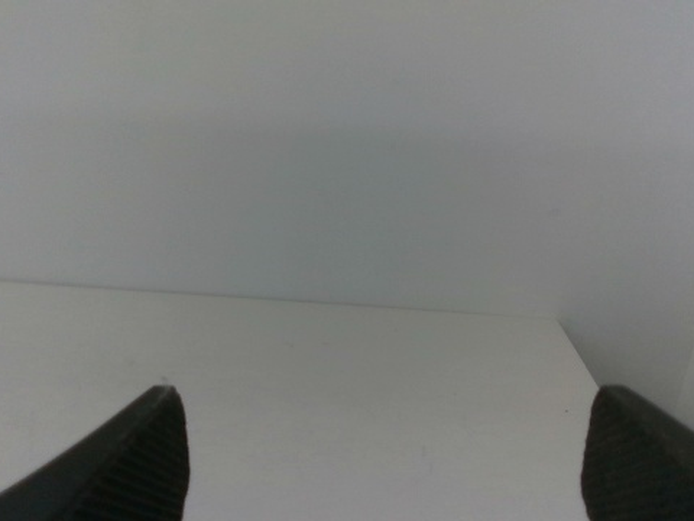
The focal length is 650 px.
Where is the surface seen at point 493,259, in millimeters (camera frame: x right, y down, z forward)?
(147, -1, 653)

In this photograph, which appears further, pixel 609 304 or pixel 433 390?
pixel 609 304

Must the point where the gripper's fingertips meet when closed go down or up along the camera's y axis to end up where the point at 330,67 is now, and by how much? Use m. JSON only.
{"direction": "up", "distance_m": 0.204}

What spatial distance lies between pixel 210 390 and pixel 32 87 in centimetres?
33.0

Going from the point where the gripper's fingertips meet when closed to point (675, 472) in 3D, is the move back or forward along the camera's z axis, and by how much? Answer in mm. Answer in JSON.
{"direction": "back", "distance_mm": 30}

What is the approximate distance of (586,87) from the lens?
0.59m

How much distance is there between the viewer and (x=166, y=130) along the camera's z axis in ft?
2.02

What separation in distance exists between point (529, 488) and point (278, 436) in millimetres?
172

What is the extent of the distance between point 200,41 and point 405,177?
0.22 m

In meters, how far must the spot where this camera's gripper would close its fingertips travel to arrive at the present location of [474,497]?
0.33

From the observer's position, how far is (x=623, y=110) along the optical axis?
1.955ft

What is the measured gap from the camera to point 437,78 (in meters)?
0.59

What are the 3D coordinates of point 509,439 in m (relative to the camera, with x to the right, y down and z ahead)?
(0.119, 0.130, 0.478)

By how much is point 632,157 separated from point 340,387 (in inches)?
13.67

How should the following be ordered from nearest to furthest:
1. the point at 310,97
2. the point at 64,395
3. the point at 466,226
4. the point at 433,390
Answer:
1. the point at 64,395
2. the point at 433,390
3. the point at 310,97
4. the point at 466,226

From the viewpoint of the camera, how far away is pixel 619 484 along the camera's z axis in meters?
0.10

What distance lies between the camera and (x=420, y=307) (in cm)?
67.6

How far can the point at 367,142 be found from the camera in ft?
2.01

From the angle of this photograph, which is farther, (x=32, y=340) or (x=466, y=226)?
(x=466, y=226)

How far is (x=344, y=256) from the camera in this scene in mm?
658

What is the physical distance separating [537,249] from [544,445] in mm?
230

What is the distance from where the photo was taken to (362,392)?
0.52 m

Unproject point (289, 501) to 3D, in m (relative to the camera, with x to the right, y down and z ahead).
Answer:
(-0.035, 0.146, 0.399)

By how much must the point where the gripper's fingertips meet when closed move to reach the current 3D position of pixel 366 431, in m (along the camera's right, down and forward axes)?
(0.006, 0.092, 0.353)

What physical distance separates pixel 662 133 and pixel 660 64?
6.3cm

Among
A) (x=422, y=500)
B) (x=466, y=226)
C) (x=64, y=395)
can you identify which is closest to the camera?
(x=422, y=500)

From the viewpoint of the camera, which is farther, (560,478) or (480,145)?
(480,145)
